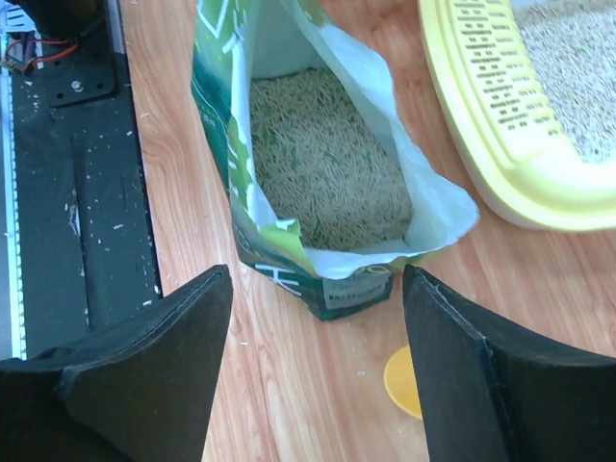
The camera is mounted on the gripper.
- How much do the fingers need to go left or right to get in line with the litter box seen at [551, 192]? Answer in a sentence.
- Centering the tool tip on the litter box calls for a sideways translation of 16.2 centimetres right.
- By how much should the gripper move forward to bring its tips level with the litter box? Answer in a sentence.
- Counting only the direction the gripper points, the litter box is ahead of the jaw tips by 11.3 centimetres.
